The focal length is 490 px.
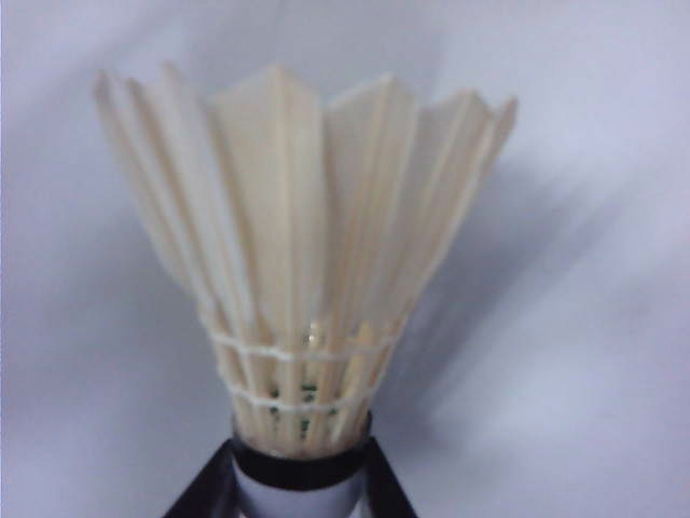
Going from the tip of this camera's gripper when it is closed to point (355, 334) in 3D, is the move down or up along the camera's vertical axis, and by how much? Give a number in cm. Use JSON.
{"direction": "up", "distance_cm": 2.3}

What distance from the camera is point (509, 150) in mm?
114

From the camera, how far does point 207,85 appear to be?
100 mm

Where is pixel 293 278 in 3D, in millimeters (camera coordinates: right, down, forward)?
(-10, 4, 85)

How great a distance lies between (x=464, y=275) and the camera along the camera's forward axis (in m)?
0.112

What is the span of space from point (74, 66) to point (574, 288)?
0.118 meters

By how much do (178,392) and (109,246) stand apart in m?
0.032

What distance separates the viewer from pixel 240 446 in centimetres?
8.5

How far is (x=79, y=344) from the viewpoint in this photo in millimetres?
96

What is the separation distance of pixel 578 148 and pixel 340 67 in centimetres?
6.0

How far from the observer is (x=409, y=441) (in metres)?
0.111

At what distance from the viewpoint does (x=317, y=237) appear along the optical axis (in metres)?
0.086

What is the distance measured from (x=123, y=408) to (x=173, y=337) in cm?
1.7

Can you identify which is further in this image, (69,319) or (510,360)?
(510,360)

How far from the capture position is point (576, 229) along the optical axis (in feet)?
0.387

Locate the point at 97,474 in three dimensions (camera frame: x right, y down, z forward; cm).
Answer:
(-5.0, 4.3, 9.7)

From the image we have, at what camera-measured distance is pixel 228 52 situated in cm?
10.1

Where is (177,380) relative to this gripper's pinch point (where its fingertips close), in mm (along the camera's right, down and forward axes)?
(-26, -12, 4)

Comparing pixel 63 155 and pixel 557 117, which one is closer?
pixel 63 155

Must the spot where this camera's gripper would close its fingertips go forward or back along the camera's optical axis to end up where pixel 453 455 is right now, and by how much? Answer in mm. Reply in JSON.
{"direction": "forward", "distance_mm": 18}

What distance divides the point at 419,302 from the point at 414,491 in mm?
43

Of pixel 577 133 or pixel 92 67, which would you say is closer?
pixel 92 67

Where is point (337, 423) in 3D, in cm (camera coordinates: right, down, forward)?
(-0.2, 2.9, 8.5)

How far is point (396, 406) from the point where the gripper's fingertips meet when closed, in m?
0.024

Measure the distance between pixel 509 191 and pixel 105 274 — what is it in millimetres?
89
